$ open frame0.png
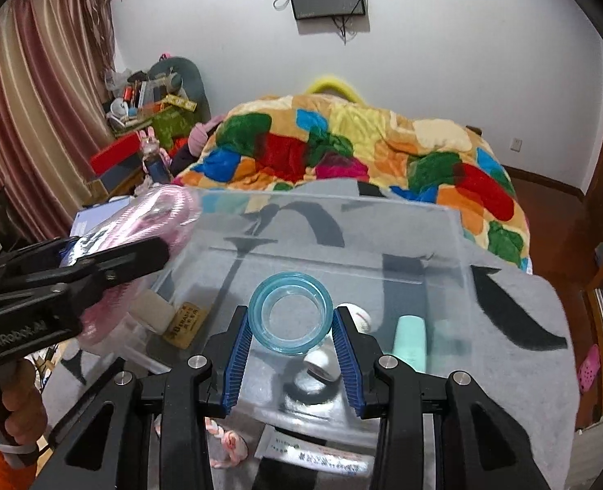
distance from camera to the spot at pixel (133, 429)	44 millimetres
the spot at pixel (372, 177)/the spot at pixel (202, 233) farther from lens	the spot at pixel (372, 177)
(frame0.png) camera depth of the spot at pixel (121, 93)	1305 millimetres
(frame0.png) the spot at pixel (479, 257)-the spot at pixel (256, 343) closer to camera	the spot at pixel (256, 343)
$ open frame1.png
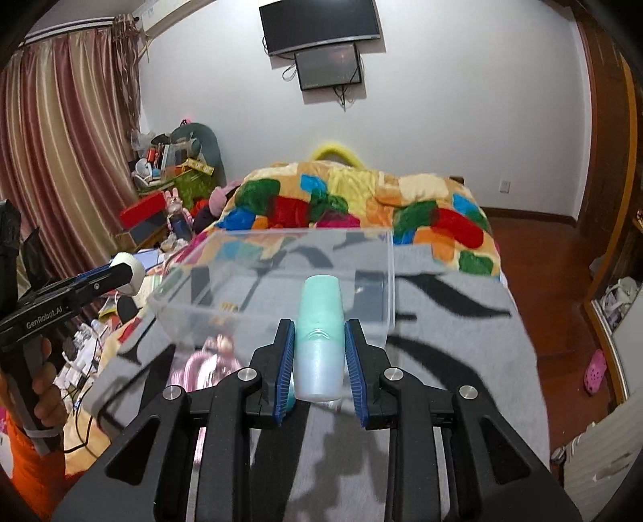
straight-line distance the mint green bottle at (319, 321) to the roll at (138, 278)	170 millimetres
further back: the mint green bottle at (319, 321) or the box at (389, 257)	the box
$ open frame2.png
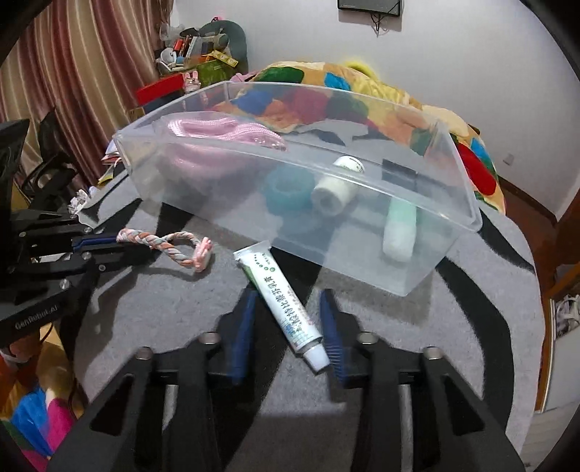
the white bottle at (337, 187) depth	90 millimetres
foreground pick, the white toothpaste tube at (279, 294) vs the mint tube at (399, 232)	the mint tube
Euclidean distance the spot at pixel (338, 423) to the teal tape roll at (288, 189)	118 millimetres
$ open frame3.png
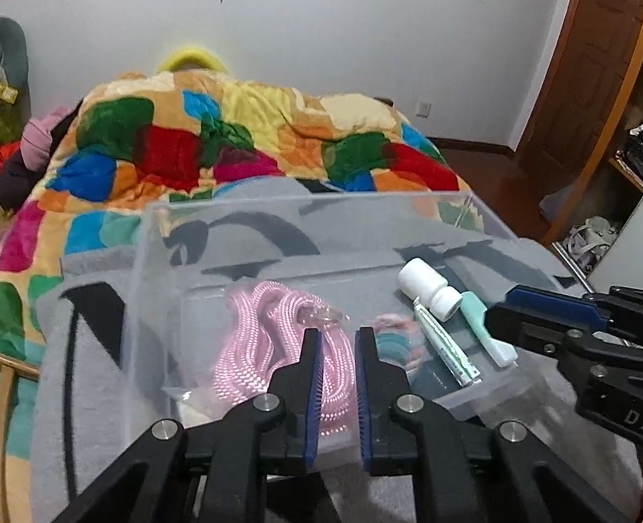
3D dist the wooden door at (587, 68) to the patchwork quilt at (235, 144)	2115 millimetres
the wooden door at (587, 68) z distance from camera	1278 millimetres
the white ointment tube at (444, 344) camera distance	209 millimetres
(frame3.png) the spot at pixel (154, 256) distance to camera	181 millimetres
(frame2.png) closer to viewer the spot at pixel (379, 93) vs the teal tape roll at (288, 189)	the teal tape roll at (288, 189)
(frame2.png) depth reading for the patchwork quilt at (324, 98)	192 millimetres
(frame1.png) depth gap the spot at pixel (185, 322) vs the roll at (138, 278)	56 millimetres
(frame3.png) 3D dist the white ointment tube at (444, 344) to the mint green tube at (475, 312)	53 millimetres
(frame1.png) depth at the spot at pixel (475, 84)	1020 millimetres
